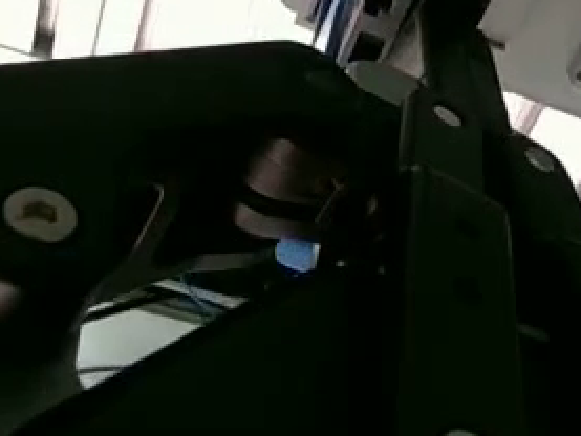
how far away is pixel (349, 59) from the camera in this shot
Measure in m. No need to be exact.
0.16 m
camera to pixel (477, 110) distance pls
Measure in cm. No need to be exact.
13 cm
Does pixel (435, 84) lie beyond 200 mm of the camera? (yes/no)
no
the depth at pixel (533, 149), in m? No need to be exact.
0.12 m
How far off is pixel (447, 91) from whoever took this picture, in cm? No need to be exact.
13 cm
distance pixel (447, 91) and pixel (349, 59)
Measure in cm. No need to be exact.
3 cm
